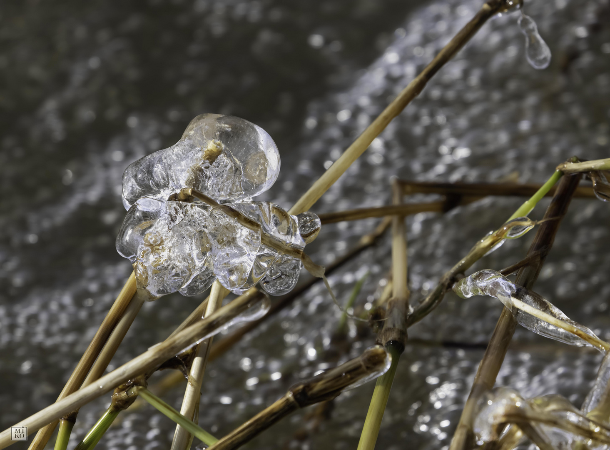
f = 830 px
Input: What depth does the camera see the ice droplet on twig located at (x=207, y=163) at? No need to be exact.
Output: roughly 10 inches
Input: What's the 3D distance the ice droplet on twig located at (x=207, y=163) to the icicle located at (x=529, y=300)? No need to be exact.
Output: roughly 4 inches
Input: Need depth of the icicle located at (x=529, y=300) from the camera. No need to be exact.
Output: roughly 10 inches
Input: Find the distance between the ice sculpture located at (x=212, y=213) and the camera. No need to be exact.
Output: roughly 10 inches
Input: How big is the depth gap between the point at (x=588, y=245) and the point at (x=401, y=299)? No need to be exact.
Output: roughly 4 inches
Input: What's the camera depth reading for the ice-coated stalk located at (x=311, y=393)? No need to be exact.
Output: roughly 9 inches
